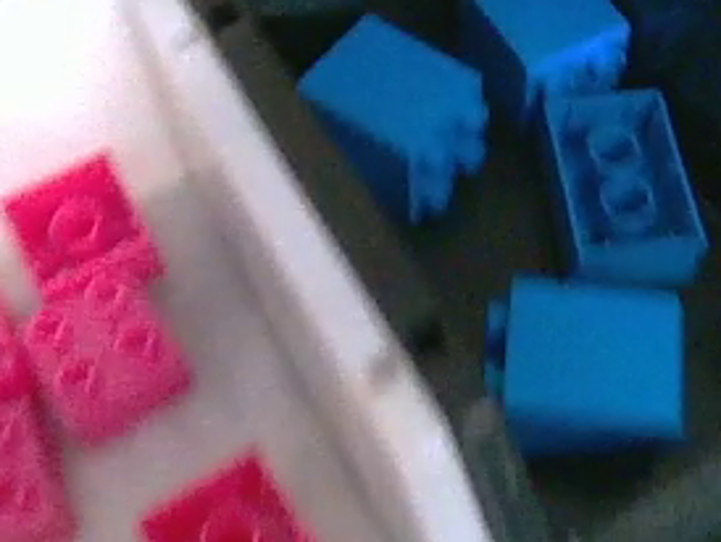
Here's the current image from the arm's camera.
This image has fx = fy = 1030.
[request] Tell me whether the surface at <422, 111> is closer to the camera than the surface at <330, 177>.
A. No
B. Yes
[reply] A.
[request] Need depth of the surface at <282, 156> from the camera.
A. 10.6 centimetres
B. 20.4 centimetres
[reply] B.
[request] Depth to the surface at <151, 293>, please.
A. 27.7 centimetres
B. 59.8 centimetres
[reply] A.
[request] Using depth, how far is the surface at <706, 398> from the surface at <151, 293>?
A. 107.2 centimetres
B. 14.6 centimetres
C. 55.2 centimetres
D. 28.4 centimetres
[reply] B.
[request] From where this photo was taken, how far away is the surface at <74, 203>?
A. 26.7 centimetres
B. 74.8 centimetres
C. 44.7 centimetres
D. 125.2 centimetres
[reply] A.
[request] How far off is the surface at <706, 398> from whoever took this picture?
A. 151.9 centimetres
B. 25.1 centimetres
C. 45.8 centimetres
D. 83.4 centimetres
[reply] B.
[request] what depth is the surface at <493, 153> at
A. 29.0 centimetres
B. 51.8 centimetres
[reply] A.
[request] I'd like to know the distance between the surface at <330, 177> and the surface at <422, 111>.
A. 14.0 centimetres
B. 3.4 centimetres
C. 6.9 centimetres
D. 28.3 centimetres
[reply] C.
